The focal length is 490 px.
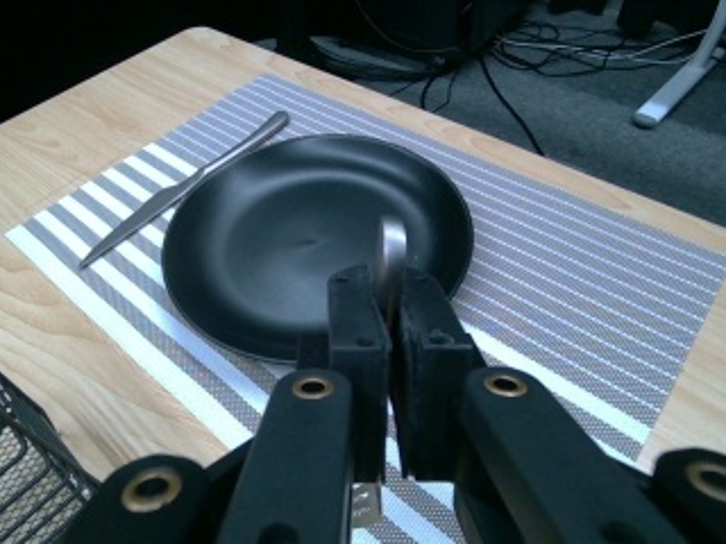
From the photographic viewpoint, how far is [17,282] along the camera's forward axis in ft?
1.149

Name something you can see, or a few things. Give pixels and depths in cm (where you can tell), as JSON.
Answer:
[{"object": "knife", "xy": [187, 189]}, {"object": "plate", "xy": [300, 232], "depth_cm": 36.0}]

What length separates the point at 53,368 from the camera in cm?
30.5

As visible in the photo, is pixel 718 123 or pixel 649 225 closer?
pixel 649 225

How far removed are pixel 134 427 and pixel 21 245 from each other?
0.200 meters

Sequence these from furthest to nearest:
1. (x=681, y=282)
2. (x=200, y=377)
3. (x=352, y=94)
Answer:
(x=352, y=94) → (x=681, y=282) → (x=200, y=377)

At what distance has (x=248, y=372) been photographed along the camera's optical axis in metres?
0.299

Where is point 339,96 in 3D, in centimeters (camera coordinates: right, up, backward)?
(-2.4, 17.4, -48.7)

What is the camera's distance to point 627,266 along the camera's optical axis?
13.43 inches

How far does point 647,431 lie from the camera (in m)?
0.270

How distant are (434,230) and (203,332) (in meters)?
0.171

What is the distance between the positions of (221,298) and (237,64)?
13.08 inches

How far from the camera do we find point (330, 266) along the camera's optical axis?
340 millimetres

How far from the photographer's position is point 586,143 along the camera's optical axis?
4.617 feet

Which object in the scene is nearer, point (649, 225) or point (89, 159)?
point (649, 225)

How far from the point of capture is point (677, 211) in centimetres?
37.1

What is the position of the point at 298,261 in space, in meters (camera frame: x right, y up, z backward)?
(-0.045, 0.007, -0.343)

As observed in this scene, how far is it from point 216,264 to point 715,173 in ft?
4.676
